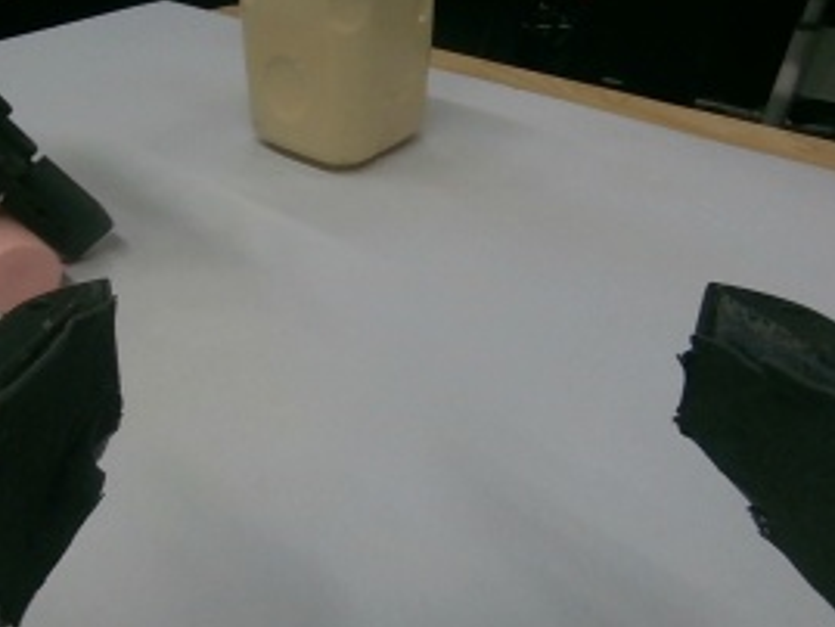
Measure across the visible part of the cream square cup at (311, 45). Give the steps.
Real size ≈ 9.7 cm
Edges: (243, 45), (429, 45)
Apparent size = 429 - 243 = 186 px
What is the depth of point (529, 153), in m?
0.38
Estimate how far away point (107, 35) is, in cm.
58.6
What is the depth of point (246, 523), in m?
0.19
